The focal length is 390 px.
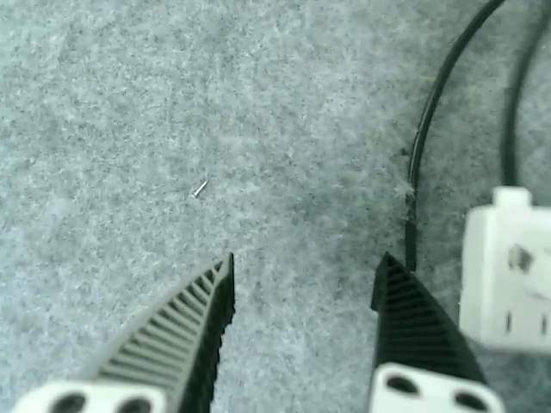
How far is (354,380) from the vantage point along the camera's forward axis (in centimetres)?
15.8

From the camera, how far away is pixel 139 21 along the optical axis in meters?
0.178

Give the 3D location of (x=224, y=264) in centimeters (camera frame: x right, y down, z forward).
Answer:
(-1.5, 1.7, 11.4)

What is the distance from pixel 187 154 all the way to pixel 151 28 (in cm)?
6.0

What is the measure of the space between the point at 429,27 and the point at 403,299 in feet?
0.394

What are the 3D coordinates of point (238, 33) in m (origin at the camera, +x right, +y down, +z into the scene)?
(-0.015, -0.076, 0.171)

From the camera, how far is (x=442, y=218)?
156mm

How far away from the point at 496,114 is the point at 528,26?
3.8 cm

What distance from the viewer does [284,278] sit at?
163 millimetres

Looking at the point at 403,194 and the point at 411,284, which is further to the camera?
the point at 403,194

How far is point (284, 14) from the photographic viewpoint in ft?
0.553

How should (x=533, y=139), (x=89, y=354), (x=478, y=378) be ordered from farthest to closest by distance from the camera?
(x=89, y=354) → (x=533, y=139) → (x=478, y=378)

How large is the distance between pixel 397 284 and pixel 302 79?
101 millimetres

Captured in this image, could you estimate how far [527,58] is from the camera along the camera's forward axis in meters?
0.154

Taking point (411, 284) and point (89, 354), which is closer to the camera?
point (411, 284)

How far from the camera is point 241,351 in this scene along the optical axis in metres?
0.165

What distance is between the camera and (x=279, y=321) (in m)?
0.163

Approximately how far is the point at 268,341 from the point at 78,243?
9.6 cm

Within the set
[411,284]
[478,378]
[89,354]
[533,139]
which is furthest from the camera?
[89,354]

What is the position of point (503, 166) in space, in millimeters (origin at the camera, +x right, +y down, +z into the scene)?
(90, -15, 153)

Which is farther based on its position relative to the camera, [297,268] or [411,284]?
[297,268]

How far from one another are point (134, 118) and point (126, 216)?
44mm

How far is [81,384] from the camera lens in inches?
2.78
